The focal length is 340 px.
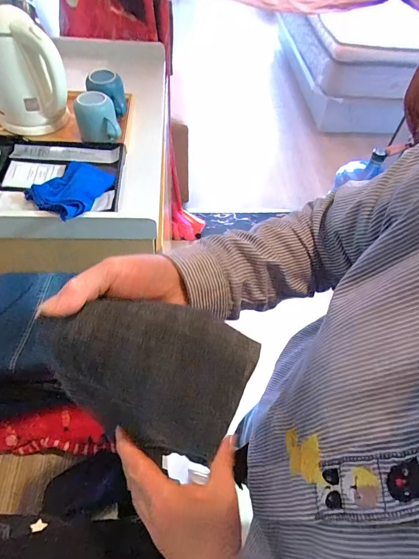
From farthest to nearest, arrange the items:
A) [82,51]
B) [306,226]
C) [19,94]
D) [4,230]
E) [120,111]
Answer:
[82,51] → [120,111] → [19,94] → [4,230] → [306,226]

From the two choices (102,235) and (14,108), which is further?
(14,108)

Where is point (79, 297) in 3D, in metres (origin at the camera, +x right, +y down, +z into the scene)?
(-0.085, 0.012, 0.225)

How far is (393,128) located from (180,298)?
1.89 meters

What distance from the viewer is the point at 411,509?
0.17 metres

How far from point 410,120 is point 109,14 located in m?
1.13

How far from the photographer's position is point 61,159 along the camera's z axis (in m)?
0.66

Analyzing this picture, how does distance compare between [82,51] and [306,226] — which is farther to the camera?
[82,51]

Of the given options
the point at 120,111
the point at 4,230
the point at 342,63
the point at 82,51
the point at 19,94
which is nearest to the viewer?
the point at 4,230

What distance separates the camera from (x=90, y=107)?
667 millimetres

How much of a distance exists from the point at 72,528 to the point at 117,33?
3.597 feet

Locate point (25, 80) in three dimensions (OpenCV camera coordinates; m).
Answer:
(-0.341, -0.370, 0.638)

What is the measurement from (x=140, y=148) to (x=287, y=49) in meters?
0.69

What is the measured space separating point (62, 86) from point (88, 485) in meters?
0.73

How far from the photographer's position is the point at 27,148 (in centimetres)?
65.9

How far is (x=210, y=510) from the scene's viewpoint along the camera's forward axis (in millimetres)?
271

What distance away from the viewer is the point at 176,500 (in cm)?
27.2

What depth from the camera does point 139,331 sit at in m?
0.23

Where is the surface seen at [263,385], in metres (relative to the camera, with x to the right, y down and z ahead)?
(0.139, 0.271, 0.879)

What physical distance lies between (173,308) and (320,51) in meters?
1.53

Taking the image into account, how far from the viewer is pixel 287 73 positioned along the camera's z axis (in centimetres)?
142.8

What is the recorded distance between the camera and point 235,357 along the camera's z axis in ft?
0.72

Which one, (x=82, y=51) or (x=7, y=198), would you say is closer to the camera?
(x=7, y=198)
